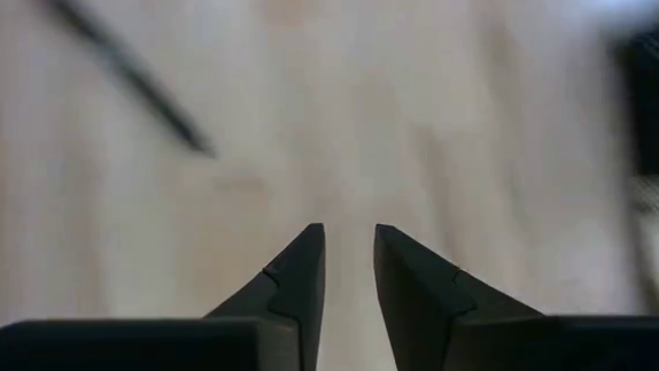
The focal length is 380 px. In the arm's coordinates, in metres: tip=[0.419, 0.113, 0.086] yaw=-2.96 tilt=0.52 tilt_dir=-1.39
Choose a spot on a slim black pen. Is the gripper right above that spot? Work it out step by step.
Slim black pen: at (61, 2)
Spot straight below the gripper: (340, 242)
Error right in the image ≈ -0.160 m
Error up in the image ≈ 0.135 m
Image right, in the arm's axes = (cos(yaw), sin(yaw)) = (cos(-2.96), sin(-2.96)) = (-0.984, -0.181)
Image up, in the arm's axes = (-sin(yaw), cos(yaw)) = (0.181, -0.984)
Move = error right · image right + error up · image up = -0.160 · (-0.984, -0.181) + 0.135 · (0.181, -0.984) = (0.182, -0.104) m
Goal = tip + move = (0.419, 0.113) + (0.182, -0.104) = (0.601, 0.009) m
Distance to move = √(0.182² + (-0.104)²) = 0.210 m
Lined up (within 0.02 m)? 0.210 ≥ 0.02, so no
